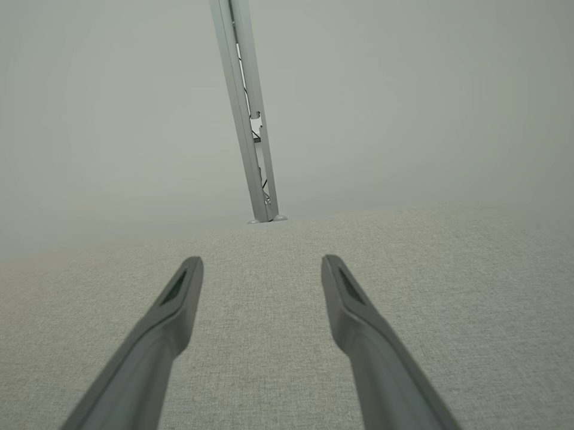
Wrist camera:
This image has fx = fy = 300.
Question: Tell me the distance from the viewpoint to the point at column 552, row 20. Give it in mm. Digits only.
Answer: 612

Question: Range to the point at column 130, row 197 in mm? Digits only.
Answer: 741

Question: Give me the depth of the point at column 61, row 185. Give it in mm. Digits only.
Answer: 721

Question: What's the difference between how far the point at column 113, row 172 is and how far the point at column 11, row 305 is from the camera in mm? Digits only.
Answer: 382

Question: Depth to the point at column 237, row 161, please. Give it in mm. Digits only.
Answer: 713

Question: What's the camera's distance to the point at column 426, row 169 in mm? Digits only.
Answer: 737

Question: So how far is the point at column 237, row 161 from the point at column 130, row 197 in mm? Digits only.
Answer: 301

